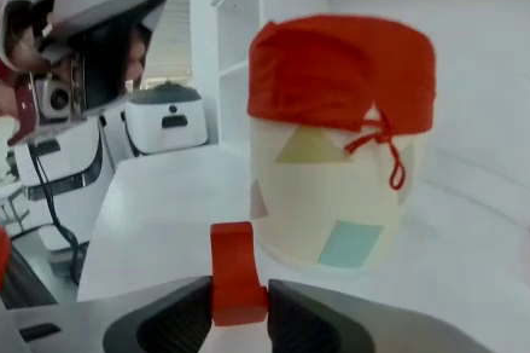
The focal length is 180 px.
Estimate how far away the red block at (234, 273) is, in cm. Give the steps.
True size: about 2.8 cm
Endpoints: (213, 274), (258, 273)
Size in pixels = sqrt((258 - 213)^2 + (274 - 273)^2) = 45 px
Depth = focal length * true size / size in pixels = 180 * 2.8 / 45 = 11.2 cm
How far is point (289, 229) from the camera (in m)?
0.146
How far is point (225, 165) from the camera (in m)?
0.455
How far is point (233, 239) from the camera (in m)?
0.115
